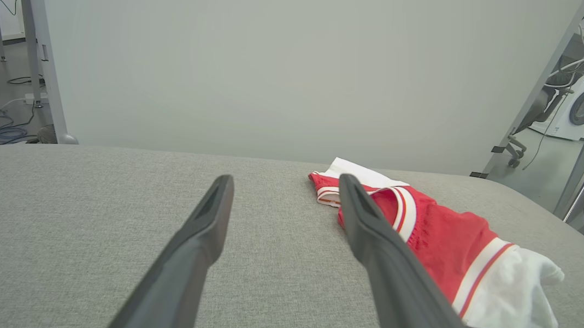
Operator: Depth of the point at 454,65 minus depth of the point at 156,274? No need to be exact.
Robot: About 606 millimetres.
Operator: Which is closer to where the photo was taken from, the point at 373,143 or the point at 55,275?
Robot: The point at 55,275.
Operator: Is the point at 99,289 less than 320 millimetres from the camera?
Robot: Yes.
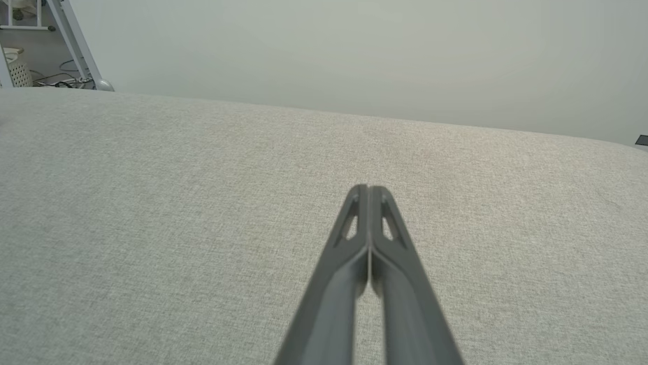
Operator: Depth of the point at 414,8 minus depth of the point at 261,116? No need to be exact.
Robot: About 71 millimetres.
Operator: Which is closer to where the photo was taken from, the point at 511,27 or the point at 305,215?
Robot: The point at 305,215.
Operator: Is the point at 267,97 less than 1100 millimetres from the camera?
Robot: Yes.
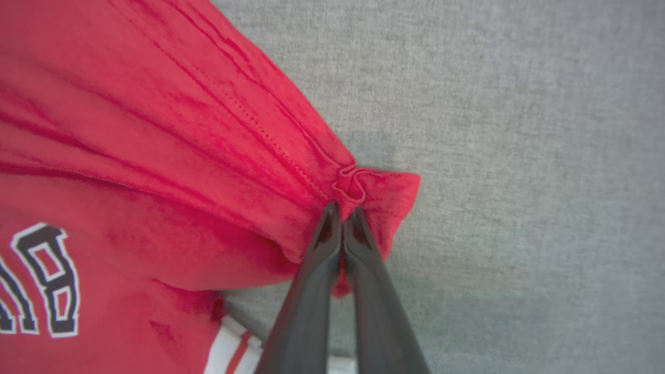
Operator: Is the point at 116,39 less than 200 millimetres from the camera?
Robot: Yes.
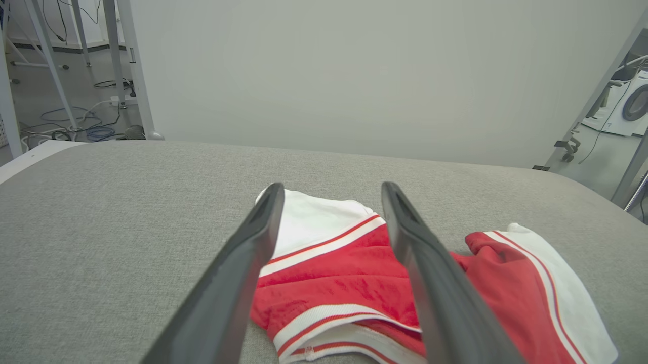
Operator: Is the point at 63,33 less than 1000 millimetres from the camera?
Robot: No.
